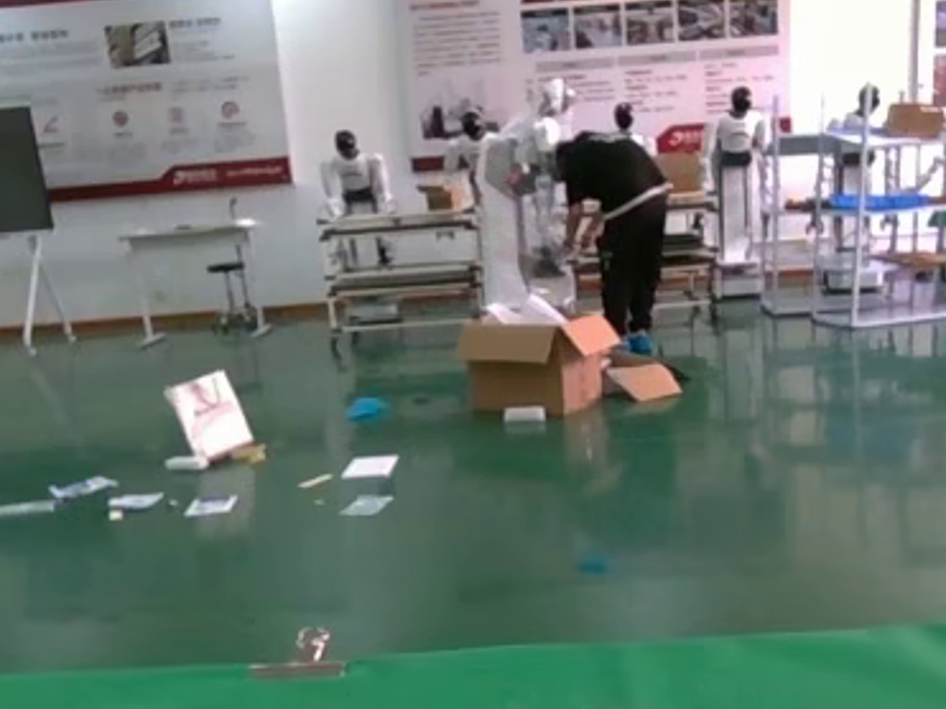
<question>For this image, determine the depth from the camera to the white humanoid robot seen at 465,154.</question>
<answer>about 6.337 m</answer>
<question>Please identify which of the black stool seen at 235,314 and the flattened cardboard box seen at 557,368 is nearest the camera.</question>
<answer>the flattened cardboard box</answer>
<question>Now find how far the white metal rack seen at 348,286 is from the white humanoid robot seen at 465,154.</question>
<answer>about 1.252 m</answer>
